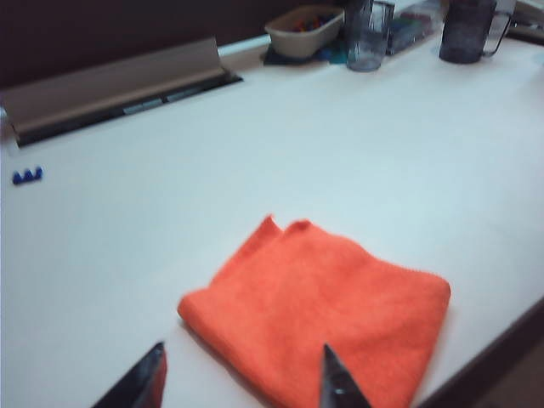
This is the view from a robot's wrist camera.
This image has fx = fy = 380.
### how far sideways is the orange cloth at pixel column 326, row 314 from the tool tip
Report lengths in inches.
right: 1.8 in

### How far ahead of your fingertips is the orange cloth, counting only the way the gripper faces? Report lengths in inches.
6.1 in

